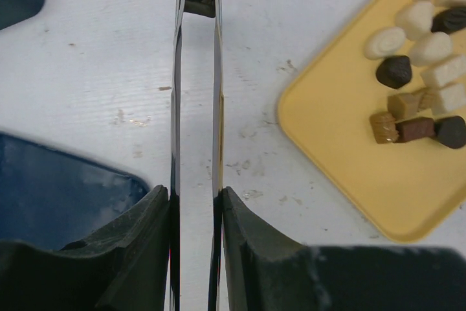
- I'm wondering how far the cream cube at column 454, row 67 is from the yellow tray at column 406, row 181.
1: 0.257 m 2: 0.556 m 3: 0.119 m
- 3
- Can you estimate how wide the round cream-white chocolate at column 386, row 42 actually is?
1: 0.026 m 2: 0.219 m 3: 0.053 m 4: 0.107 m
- 1
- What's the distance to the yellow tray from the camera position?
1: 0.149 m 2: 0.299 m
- 2
